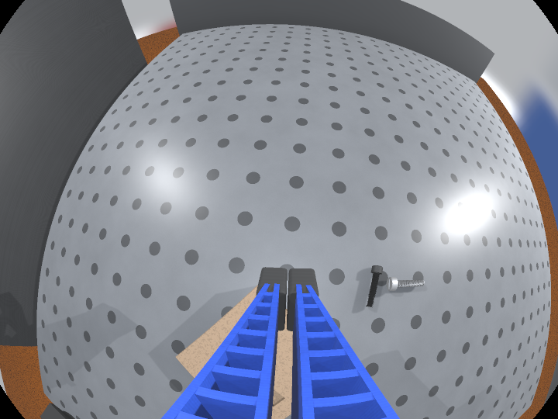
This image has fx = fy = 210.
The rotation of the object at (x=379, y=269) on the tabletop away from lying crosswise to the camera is 73 deg.
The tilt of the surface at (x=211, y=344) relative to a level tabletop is 0 deg.
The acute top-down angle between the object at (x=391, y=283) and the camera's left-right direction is 7 deg.
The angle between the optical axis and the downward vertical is 22 deg.
